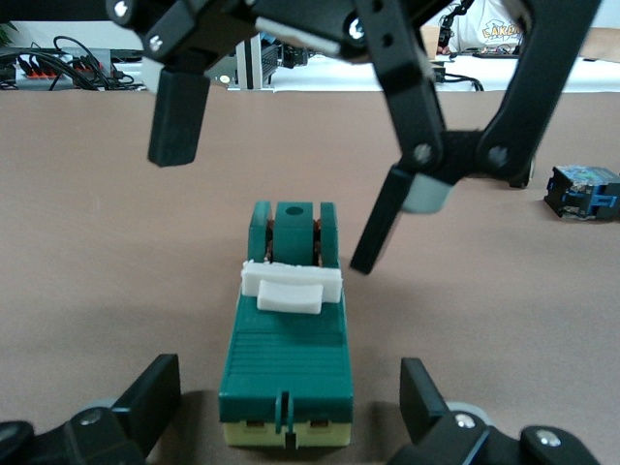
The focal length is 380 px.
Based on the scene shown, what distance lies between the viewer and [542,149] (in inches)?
16.37

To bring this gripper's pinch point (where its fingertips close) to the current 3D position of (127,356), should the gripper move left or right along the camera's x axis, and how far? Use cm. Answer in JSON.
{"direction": "left", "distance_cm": 7.3}

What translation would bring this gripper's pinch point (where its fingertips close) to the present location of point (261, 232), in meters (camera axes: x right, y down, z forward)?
(-0.013, -0.064, 0.003)

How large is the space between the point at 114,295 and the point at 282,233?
105mm

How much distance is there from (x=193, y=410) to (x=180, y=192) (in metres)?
0.206

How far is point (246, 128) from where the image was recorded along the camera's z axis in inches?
18.46

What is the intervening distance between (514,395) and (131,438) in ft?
0.471

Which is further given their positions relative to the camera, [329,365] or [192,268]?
[192,268]

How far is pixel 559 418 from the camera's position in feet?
0.476

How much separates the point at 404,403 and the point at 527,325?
0.088m

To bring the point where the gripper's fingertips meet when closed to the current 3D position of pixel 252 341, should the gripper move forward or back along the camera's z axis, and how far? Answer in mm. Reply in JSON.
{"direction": "back", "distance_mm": 30}

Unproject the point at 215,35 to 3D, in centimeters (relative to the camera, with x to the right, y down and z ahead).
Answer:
(-3.8, -7.8, 14.4)

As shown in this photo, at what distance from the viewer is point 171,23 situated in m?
0.140

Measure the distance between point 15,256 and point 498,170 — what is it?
0.271 meters

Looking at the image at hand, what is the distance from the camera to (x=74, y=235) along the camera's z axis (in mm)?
252

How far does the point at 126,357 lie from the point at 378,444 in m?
0.114

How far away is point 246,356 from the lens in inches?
5.10

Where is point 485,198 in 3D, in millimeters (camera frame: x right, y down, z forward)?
(143, -32, 310)

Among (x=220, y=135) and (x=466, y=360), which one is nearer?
(x=466, y=360)

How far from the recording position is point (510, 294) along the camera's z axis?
0.677 feet

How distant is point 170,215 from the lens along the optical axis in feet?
0.910

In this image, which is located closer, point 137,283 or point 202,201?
point 137,283

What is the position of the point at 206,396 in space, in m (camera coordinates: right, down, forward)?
(-0.043, 0.065, 0.151)

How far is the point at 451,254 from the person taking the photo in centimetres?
24.0

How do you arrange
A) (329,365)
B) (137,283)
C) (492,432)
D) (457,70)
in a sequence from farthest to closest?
1. (457,70)
2. (137,283)
3. (329,365)
4. (492,432)

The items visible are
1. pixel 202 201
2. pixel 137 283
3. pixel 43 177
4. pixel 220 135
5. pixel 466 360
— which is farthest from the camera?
pixel 220 135

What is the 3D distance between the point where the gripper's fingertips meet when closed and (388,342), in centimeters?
4.9
